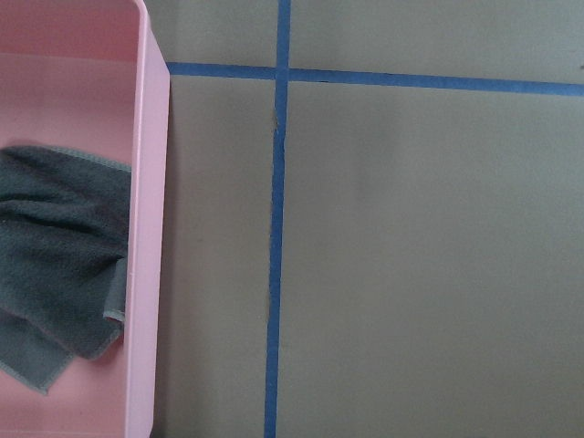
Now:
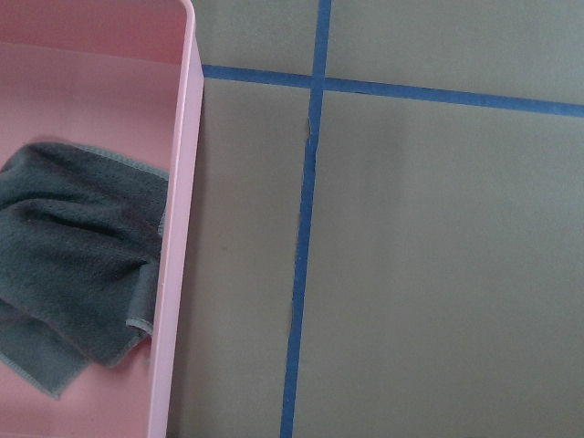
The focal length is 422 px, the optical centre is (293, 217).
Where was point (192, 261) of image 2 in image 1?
[168, 254]
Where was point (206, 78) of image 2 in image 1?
[172, 76]
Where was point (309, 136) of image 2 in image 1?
[277, 126]
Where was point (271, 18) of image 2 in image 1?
[233, 13]
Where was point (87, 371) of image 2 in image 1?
[72, 366]
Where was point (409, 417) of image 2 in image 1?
[388, 395]
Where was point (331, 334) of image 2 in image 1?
[308, 318]
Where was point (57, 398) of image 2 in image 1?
[46, 393]
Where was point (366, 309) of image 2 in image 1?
[341, 292]
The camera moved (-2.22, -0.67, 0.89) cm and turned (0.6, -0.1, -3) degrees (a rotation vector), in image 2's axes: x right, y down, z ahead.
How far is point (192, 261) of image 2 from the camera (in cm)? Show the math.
Same point in image 1: (168, 254)
Lens distortion: small
With the camera's turn undone = (168, 254) rotated by (-0.6, 0.1, 3) degrees = (167, 252)
Disparity in x = 167 - 192 = -25 px
Pixels from centre = 167 - 293 = -126 px
Depth = (focal length · move right - pixels from centre · move ahead) / disparity = (422 · (-2.22) - (-126) · 0.89) / (-25) = (-936.84 - (-112.14)) / (-25) = -824.7 / (-25) = 33.0 cm
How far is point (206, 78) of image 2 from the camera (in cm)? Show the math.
Same point in image 1: (172, 76)
Lens distortion: small
With the camera's turn undone = (172, 76) rotated by (-0.6, 0.1, 3) degrees = (181, 75)
Disparity in x = 181 - 206 = -25 px
Pixels from centre = 181 - 293 = -112 px
Depth = (focal length · move right - pixels from centre · move ahead) / disparity = (422 · (-2.22) - (-112) · 0.89) / (-25) = (-936.84 - (-99.68)) / (-25) = -837.16 / (-25) = 33.5 cm
